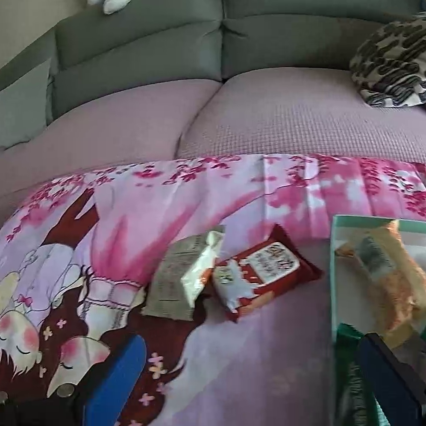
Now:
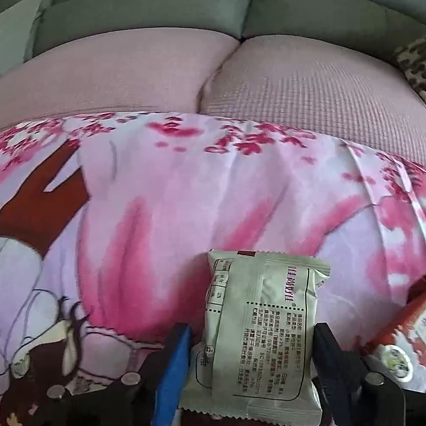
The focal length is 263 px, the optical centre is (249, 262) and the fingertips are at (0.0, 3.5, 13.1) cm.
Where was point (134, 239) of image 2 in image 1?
[119, 234]
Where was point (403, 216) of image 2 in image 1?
[294, 196]
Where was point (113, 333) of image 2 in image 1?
[104, 278]
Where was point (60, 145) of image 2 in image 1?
[82, 192]
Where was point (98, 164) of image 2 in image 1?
[104, 201]
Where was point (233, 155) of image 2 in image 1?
[178, 184]
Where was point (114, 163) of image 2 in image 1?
[113, 199]
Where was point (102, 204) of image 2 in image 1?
[105, 221]
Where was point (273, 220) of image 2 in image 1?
[192, 216]
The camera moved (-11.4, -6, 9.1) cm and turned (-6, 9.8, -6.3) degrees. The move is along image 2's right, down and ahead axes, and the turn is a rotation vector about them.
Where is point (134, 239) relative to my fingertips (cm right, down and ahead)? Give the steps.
Same point in image 1: (119, 234)
Lens distortion: too large to triangulate
Depth ≈ 14.0 cm
Right of the camera ≈ -6.6 cm
Down from the camera ≈ -1.3 cm
Offset = (right, down, depth) - fingertips = (-6.6, -1.3, 14.0) - (0.0, 3.5, 13.1) = (-6.6, -4.8, 0.9) cm
Would the fingertips close on that exact spot? no
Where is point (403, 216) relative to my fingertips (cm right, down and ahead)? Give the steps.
Same point in image 1: (294, 196)
Lens distortion: too large to triangulate
Depth ≈ 18.5 cm
Right of the camera ≈ 12.5 cm
Down from the camera ≈ -3.7 cm
Offset = (right, down, depth) - fingertips = (12.5, -3.7, 18.5) - (0.0, 3.5, 13.1) = (12.5, -7.2, 5.4) cm
Would the fingertips close on that exact spot? no
